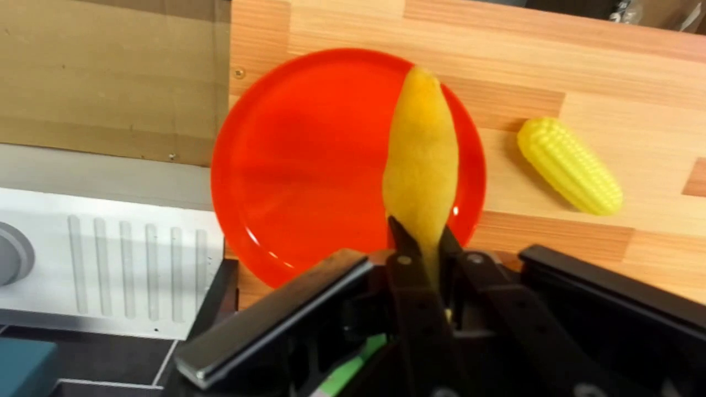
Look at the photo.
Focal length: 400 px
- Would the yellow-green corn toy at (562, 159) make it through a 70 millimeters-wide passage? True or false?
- true
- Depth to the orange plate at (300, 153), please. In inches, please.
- Looks like 11.2 inches.
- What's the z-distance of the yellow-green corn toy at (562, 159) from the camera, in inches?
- Depth: 10.4 inches.
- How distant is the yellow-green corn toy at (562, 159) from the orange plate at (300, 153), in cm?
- Around 17.5 centimeters.
